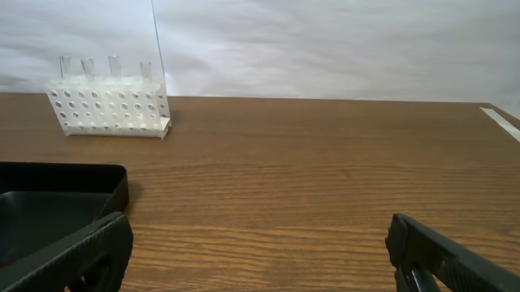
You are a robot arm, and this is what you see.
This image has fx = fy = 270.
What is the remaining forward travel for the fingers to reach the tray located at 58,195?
161 millimeters

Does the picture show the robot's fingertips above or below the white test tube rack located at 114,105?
below

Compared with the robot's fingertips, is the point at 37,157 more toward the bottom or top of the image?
top

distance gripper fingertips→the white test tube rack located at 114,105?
423 millimeters

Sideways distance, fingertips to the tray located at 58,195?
268 millimeters left

